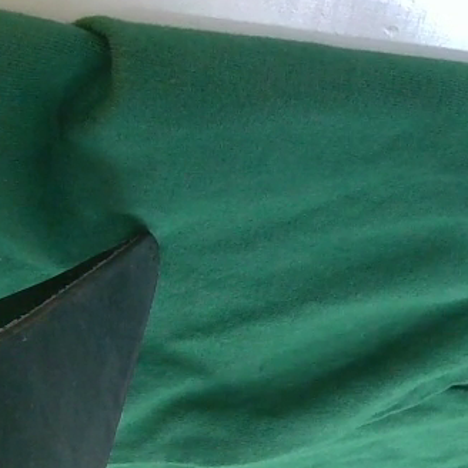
If I'm looking through this camera, how far away is the cloth seen at <336, 201> in mm?
Answer:
151
distance left right from fingers to the cloth seen at <336, 201> in mm?
Answer:
6 to the right
